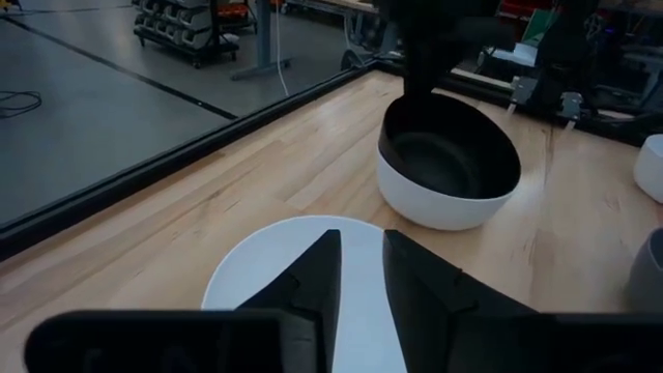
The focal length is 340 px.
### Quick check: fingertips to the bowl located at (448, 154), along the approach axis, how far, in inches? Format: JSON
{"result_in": 12.1}

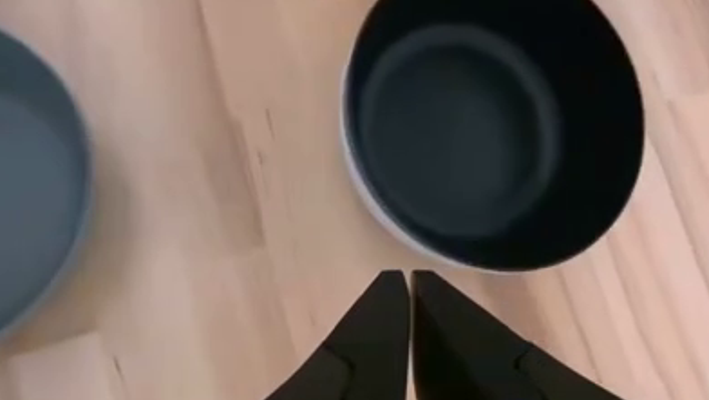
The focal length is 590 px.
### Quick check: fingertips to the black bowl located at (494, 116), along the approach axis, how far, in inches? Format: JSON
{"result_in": 9.7}

